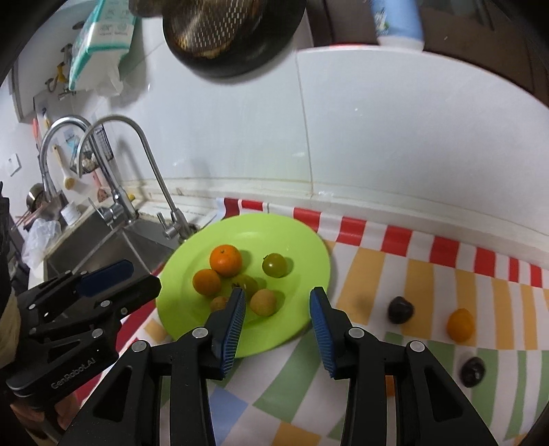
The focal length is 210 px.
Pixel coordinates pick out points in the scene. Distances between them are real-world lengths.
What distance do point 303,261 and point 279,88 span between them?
21.9 cm

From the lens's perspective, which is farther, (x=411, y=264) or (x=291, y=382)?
(x=411, y=264)

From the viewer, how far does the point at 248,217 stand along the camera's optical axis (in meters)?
0.323

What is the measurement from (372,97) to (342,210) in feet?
0.511

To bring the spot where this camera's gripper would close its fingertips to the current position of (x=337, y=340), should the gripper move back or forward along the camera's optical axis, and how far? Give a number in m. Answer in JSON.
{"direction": "back", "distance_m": 0.056}

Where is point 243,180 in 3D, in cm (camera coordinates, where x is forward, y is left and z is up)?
(34.9, 5.7, 9.5)

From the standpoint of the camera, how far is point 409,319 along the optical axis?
0.571ft

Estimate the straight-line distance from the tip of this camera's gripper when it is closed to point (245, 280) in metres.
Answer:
0.095

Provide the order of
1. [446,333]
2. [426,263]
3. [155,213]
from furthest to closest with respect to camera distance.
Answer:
1. [155,213]
2. [426,263]
3. [446,333]

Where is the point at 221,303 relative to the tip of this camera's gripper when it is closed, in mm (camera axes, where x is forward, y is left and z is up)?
(70, 56, -31)

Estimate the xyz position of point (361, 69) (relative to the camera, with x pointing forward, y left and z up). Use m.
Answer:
(0.163, -0.091, 0.181)

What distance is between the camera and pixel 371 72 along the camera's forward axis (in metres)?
0.160

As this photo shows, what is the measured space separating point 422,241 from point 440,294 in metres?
0.078

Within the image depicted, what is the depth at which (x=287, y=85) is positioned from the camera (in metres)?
0.212

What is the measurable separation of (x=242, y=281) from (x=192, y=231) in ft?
0.692

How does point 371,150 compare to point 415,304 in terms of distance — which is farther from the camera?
point 371,150

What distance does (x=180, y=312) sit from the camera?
21.5 cm

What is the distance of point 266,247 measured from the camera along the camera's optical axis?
0.285 m

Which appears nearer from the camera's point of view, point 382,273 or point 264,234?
point 382,273

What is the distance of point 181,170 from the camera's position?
40.9 centimetres

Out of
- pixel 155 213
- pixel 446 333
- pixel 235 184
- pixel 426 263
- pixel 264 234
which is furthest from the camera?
pixel 155 213

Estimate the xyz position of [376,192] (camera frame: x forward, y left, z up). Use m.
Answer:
(0.255, -0.131, 0.057)

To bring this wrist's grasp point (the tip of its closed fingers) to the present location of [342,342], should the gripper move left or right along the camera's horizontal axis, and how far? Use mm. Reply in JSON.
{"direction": "right", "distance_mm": 25}

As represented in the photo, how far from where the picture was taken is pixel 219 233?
1.024 feet

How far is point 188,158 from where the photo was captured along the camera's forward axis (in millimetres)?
375

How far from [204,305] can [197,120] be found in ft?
0.958

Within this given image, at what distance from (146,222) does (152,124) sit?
242 mm
